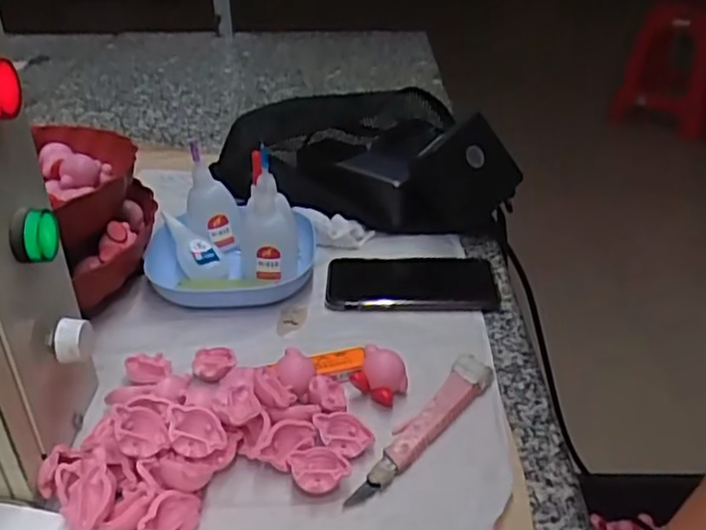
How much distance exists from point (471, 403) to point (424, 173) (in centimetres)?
22.8

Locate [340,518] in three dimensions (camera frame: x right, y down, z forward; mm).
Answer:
(-7, 139, 376)

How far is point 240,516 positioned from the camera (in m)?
0.383

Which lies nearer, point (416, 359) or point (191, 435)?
point (191, 435)

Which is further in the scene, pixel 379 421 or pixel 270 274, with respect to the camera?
pixel 270 274

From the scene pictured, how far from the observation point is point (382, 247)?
61.3 cm

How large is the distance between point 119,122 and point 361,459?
71.2cm

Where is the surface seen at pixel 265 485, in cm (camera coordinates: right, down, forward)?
(-5.1, 12.8, 39.7)

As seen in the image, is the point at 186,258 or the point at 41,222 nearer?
the point at 41,222

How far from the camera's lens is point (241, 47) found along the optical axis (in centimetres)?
125.1

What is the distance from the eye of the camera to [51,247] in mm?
365

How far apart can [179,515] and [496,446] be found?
19.0cm

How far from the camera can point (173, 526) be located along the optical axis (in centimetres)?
36.3

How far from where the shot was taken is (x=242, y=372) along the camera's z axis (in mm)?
449

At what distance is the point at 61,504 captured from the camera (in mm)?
367

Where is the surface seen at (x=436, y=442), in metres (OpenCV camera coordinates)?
(0.051, 0.109, 0.421)

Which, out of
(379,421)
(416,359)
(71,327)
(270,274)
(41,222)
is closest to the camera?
(41,222)

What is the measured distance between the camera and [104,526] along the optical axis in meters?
0.361

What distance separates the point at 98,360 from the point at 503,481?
288mm

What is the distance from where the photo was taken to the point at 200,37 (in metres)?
1.400

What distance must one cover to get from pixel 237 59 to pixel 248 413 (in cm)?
92.7

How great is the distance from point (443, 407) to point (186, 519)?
0.168 metres

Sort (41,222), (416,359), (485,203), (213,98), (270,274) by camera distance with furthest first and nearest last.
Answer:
(213,98) > (485,203) > (270,274) > (416,359) > (41,222)
